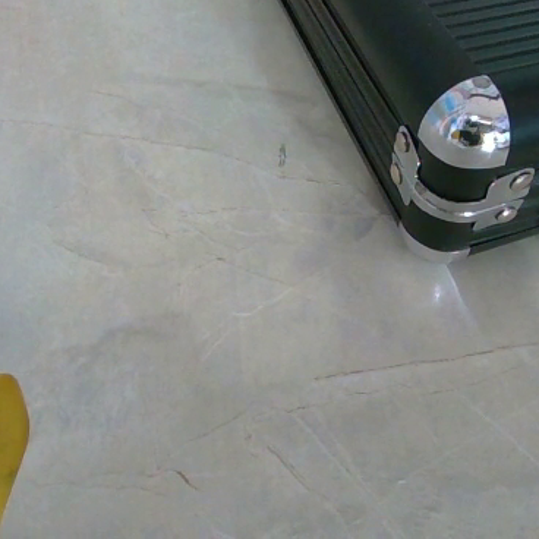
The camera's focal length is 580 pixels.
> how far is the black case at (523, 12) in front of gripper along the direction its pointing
8.6 cm
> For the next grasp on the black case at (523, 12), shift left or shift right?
right
